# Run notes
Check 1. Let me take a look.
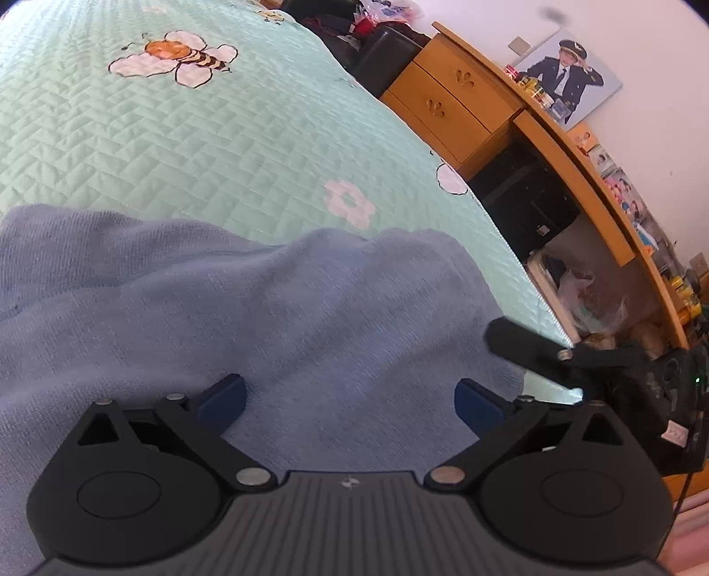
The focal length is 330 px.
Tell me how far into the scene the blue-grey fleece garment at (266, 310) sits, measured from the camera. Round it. around 13 centimetres
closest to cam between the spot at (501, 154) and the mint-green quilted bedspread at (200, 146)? the mint-green quilted bedspread at (200, 146)
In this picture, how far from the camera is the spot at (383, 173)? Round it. around 30 centimetres
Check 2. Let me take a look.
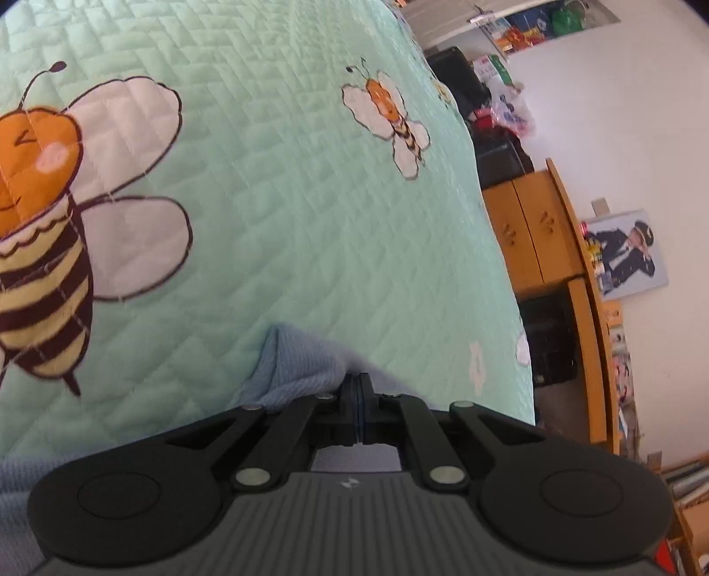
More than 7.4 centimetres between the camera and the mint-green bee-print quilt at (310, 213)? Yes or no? yes
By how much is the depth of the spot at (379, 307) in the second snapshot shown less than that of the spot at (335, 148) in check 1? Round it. 9 centimetres
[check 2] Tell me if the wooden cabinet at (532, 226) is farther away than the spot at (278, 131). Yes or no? yes
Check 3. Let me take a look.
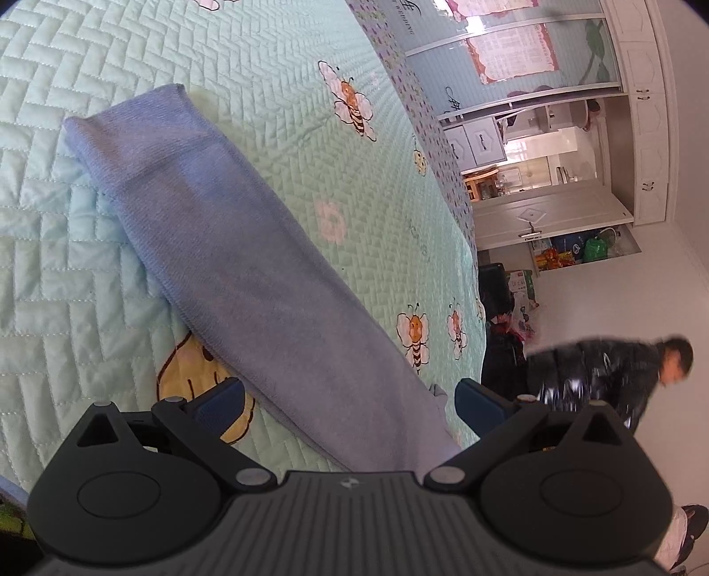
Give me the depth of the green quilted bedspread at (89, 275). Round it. around 13 centimetres
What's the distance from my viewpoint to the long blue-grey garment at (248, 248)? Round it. around 22 centimetres
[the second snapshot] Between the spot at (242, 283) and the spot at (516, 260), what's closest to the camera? the spot at (242, 283)
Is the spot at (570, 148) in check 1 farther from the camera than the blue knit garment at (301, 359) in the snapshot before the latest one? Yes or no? yes
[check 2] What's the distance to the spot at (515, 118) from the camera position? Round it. around 145 centimetres
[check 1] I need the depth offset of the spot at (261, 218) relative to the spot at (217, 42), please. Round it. around -11 centimetres
